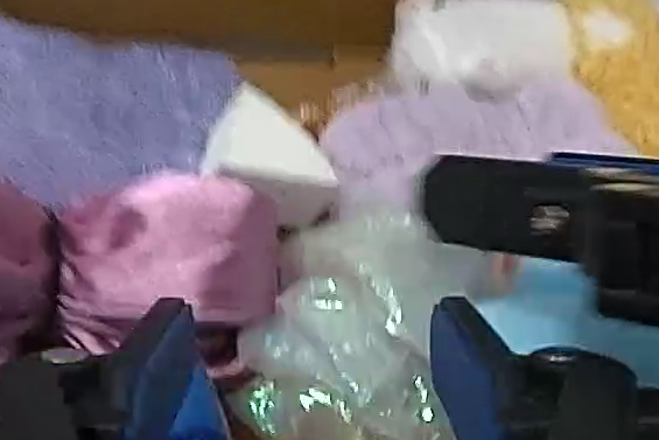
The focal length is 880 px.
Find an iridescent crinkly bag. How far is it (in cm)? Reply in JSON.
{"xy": [352, 364], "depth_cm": 17.5}
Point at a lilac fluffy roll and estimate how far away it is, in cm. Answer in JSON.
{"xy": [471, 128], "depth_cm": 26.5}
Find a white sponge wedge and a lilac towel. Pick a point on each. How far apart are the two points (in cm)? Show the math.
White sponge wedge: at (264, 148), depth ~ 24.3 cm
Lilac towel: at (16, 85), depth ~ 23.1 cm
Offset across the image ~ 7.0 cm
Depth offset = 24.3 - 23.1 = 1.2 cm
Total distance = sqrt(offset across the image**2 + depth offset**2) = sqrt(7.0**2 + 1.2**2) = 7.1 cm
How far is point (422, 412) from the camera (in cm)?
17.1
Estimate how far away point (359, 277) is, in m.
0.188
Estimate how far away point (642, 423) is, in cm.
9.0
